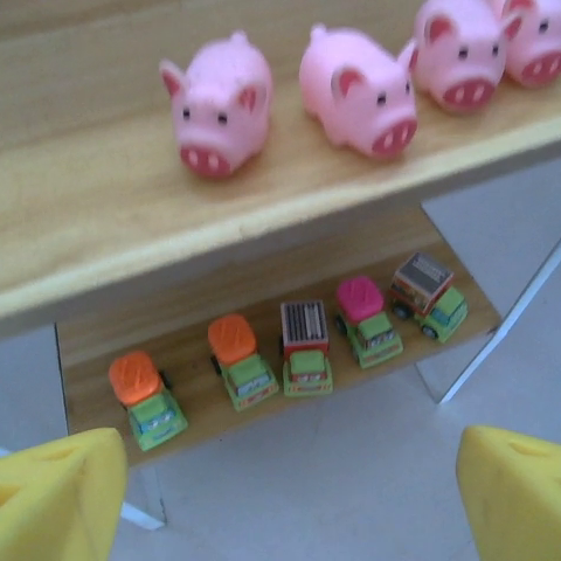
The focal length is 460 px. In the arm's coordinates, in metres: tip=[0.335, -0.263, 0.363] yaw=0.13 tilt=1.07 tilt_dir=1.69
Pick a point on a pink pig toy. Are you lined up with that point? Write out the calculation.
Pink pig toy: pixel (221, 98)
Where the gripper would land, going straight down: (291, 464)
Error right in the image: about -0.019 m
Error up in the image: about 0.096 m
Image right, in the arm's axes = (cos(yaw), sin(yaw)) = (cos(0.13), sin(0.13)) = (0.992, 0.130)
Image up, in the arm's axes = (-sin(yaw), cos(yaw)) = (-0.130, 0.992)
Move = error right * image right + error up * image up = -0.019 * (0.992, 0.130) + 0.096 * (-0.130, 0.992) = (-0.031, 0.093) m
Target = tip + move = (0.335, -0.263) + (-0.031, 0.093) = (0.304, -0.170) m
Distance to move = sqrt((-0.031)^2 + 0.093^2) = 0.098 m
Lined up (within 0.02 m)? 0.098 >= 0.02, so no
